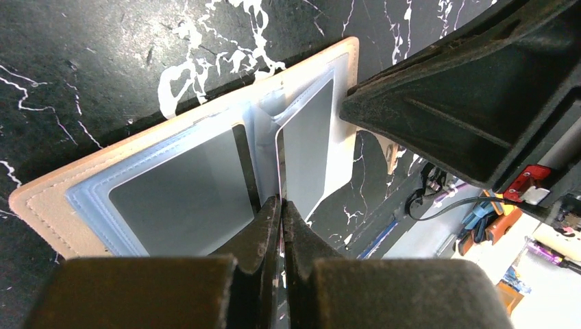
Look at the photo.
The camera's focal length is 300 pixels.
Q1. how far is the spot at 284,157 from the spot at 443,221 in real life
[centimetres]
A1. 51.5

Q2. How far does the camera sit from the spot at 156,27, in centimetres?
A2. 9.3

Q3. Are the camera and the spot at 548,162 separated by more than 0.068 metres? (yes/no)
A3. yes

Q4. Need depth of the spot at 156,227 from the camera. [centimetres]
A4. 12.1

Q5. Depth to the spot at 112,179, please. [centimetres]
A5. 10.0

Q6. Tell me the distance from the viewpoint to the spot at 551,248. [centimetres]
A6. 226.2

